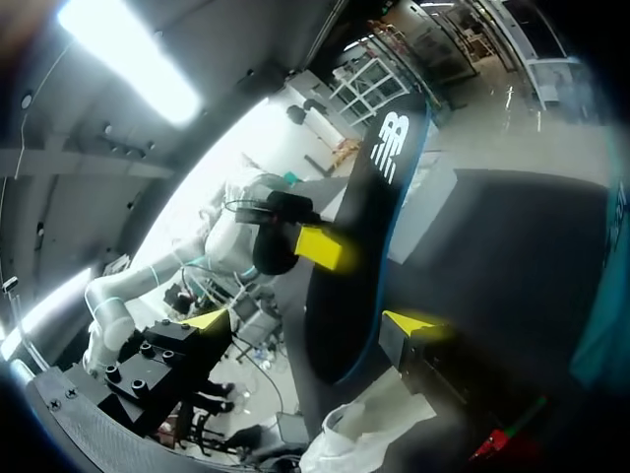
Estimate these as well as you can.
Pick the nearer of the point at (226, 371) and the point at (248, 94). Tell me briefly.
The point at (226, 371), it seems.
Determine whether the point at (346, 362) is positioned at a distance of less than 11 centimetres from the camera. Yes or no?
No
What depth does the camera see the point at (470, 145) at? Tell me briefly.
About 159 centimetres.
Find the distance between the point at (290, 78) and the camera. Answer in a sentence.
I'd say 398 centimetres.
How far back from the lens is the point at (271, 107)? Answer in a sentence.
The camera is 416 centimetres from the point at (271, 107).
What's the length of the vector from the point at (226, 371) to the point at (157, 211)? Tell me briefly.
Roughly 407 centimetres.
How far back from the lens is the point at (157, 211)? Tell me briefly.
Estimated at 411 centimetres.
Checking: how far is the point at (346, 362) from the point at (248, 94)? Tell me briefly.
Straight line: 532 centimetres.
